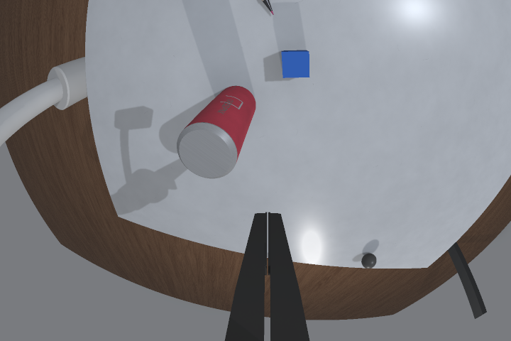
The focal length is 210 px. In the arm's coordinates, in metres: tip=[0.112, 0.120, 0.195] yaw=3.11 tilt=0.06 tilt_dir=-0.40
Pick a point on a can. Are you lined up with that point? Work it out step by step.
Can: pixel (217, 133)
Spot straight below the gripper: (276, 117)
Offset right in the image: about -0.040 m
Offset up in the image: about 0.038 m, ignoring height (the point only appears below the landing spot because of the viewpoint)
Image right, in the arm's axes = (cos(yaw), sin(yaw)) = (cos(3.11), sin(3.11)) = (-1.000, 0.032)
Image up, in the arm's axes = (-sin(yaw), cos(yaw)) = (-0.032, -1.000)
Move = offset right * image right + offset up * image up = -0.040 * (-1.000, 0.032) + 0.038 * (-0.032, -1.000) = (0.039, -0.039) m
Goal = tip + move = (0.112, 0.120) + (0.039, -0.039) = (0.151, 0.081) m
Length of the move = sqrt(0.039^2 + (-0.039)^2) = 0.055 m
Lined up (within 0.02 m)? 0.055 >= 0.02, so no
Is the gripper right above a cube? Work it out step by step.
Cube: pixel (295, 64)
Spot straight below the gripper: (276, 117)
Offset right in the image: about 0.020 m
Offset up in the image: about 0.078 m
Image right, in the arm's axes = (cos(yaw), sin(yaw)) = (cos(3.11), sin(3.11)) = (-1.000, 0.032)
Image up, in the arm's axes = (-sin(yaw), cos(yaw)) = (-0.032, -1.000)
Move = offset right * image right + offset up * image up = 0.020 * (-1.000, 0.032) + 0.078 * (-0.032, -1.000) = (-0.022, -0.077) m
Goal = tip + move = (0.112, 0.120) + (-0.022, -0.077) = (0.090, 0.043) m
Length of the move = sqrt((-0.022)^2 + (-0.077)^2) = 0.080 m
Lined up (within 0.02 m)? 0.080 >= 0.02, so no
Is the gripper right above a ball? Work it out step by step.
Ball: pixel (368, 261)
Spot straight below the gripper: (276, 117)
Offset right in the image: about 0.235 m
Offset up in the image: about -0.325 m
Image right, in the arm's axes = (cos(yaw), sin(yaw)) = (cos(3.11), sin(3.11)) = (-1.000, 0.032)
Image up, in the arm's axes = (-sin(yaw), cos(yaw)) = (-0.032, -1.000)
Move = offset right * image right + offset up * image up = 0.235 * (-1.000, 0.032) + (-0.325) * (-0.032, -1.000) = (-0.225, 0.333) m
Goal = tip + move = (0.112, 0.120) + (-0.225, 0.333) = (-0.113, 0.453) m
Length of the move = sqrt((-0.225)^2 + 0.333^2) = 0.402 m
Lined up (within 0.02 m)? 0.402 >= 0.02, so no
